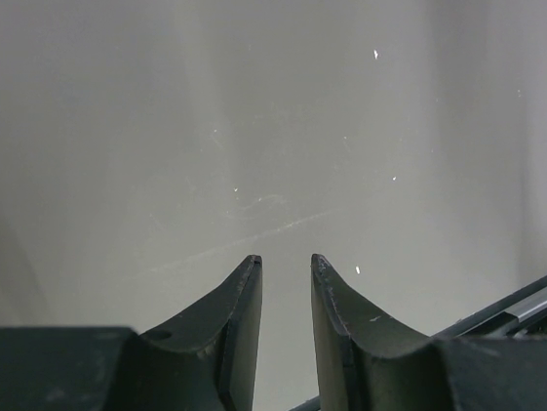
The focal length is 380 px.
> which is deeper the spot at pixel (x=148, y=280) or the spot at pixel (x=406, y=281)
The spot at pixel (x=406, y=281).
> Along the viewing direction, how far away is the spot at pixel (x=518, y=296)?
0.464 metres.
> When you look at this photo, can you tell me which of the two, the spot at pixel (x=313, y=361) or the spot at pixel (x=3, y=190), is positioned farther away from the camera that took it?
The spot at pixel (x=313, y=361).
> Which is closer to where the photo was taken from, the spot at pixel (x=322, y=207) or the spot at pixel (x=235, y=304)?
The spot at pixel (x=235, y=304).
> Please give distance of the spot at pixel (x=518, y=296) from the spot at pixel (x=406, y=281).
0.197 metres.
